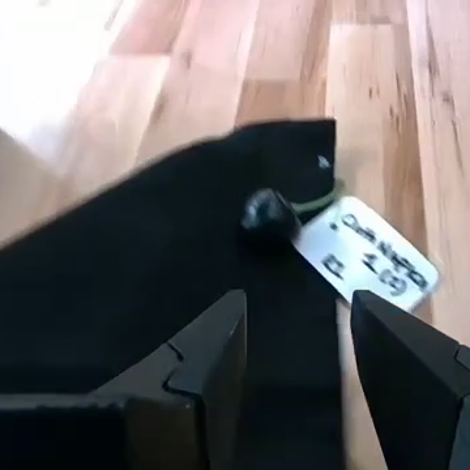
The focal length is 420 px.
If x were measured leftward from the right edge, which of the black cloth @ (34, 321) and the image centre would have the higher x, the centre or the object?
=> the object
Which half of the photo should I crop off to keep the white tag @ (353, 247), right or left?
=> left
